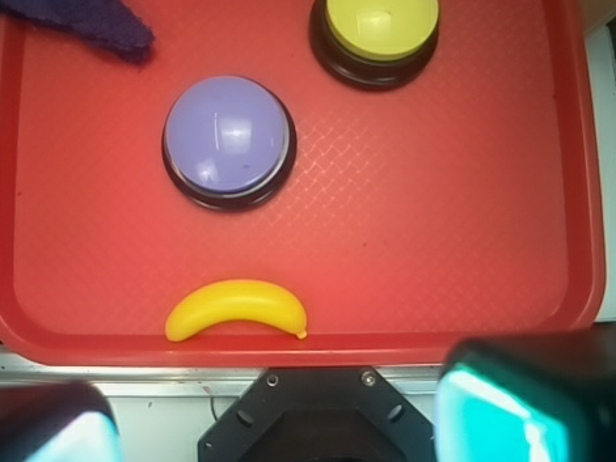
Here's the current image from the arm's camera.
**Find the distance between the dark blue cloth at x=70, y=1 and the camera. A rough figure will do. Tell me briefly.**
About 11 inches.

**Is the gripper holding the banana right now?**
No, it's lying on the tray.

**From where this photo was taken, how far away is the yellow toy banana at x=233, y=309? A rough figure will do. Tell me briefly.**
I'd estimate 10 inches.

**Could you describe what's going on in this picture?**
A red tray seen from above holds a yellow toy banana, a round button with a purple top and another with a yellow-green top. A dark blue or purple cloth lies in the upper left corner. Dark gripper parts show along the bottom edge.

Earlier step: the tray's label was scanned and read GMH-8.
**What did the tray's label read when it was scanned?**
The tray's label read GMH-8.

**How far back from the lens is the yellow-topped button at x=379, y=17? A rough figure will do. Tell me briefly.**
It's about 11 inches away.

